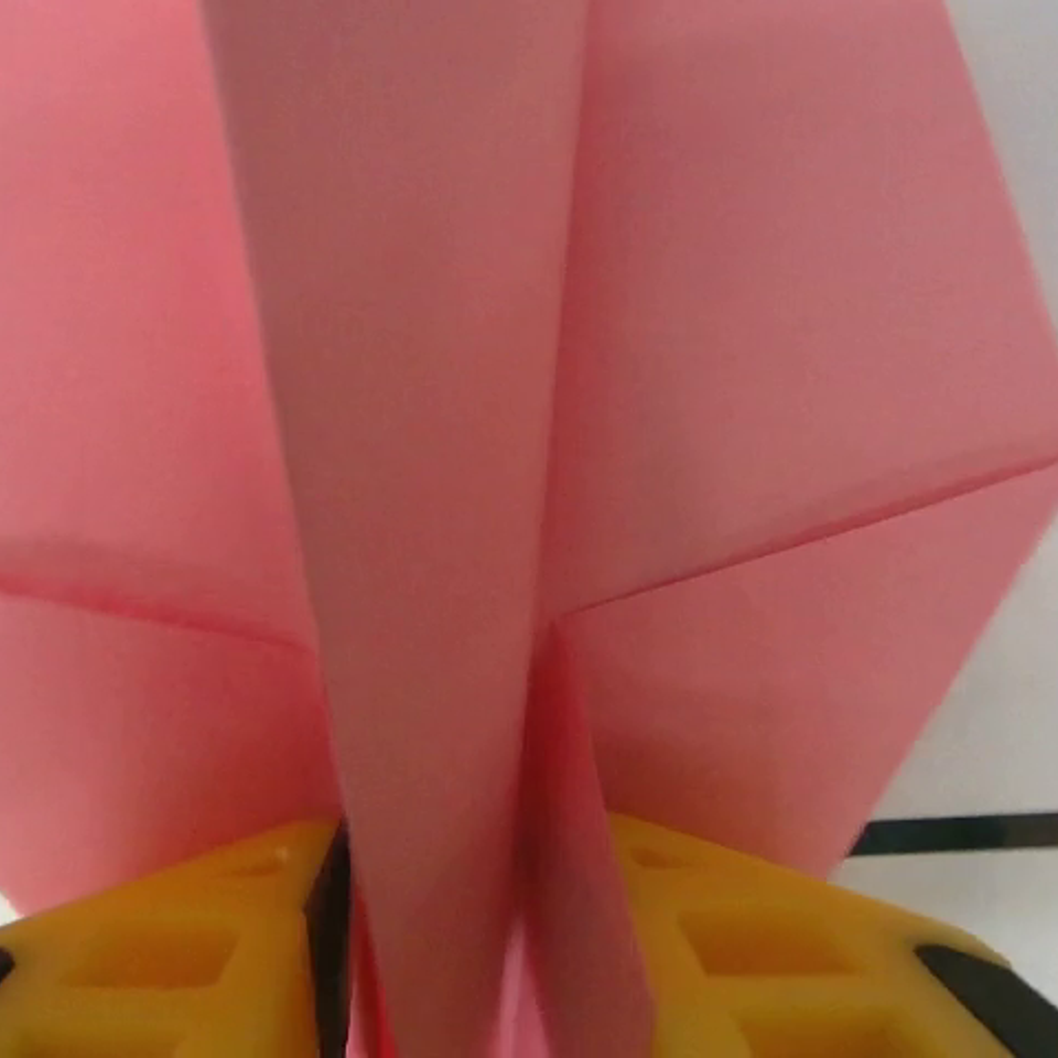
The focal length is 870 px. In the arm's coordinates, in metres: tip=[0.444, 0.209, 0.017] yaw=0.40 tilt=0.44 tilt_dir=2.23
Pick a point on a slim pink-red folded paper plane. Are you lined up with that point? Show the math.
Slim pink-red folded paper plane: at (417, 397)
Spot straight below the gripper: (457, 859)
Offset right in the picture ~ -0.001 m
Offset up in the picture ~ 0.048 m
Picture right, in the arm's axes = (cos(yaw), sin(yaw)) = (cos(0.40), sin(0.40)) = (0.921, 0.389)
Picture up, in the arm's axes = (-sin(yaw), cos(yaw)) = (-0.389, 0.921)
Move = offset right * picture right + offset up * picture up = -0.001 * (0.921, 0.389) + 0.048 * (-0.389, 0.921) = (-0.020, 0.044) m
Goal = tip + move = (0.444, 0.209) + (-0.020, 0.044) = (0.424, 0.253) m
Distance to move = sqrt((-0.020)**2 + 0.044**2) = 0.048 m
Lined up (within 0.02 m)? 0.048 >= 0.02, so no
